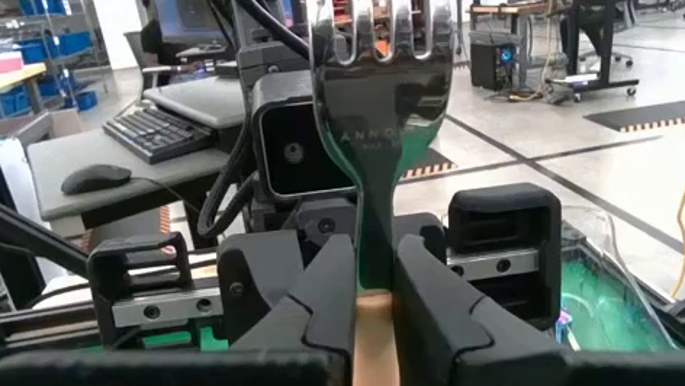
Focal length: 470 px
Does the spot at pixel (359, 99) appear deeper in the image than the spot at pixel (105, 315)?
no

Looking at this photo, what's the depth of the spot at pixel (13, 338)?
21.3 inches

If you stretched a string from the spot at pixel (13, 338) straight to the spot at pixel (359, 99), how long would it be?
24.6 inches

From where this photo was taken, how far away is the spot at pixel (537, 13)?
170.4 inches

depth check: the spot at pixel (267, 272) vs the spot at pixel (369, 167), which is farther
the spot at pixel (267, 272)

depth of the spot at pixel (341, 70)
3.6 inches

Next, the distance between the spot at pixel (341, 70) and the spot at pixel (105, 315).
5.8 inches

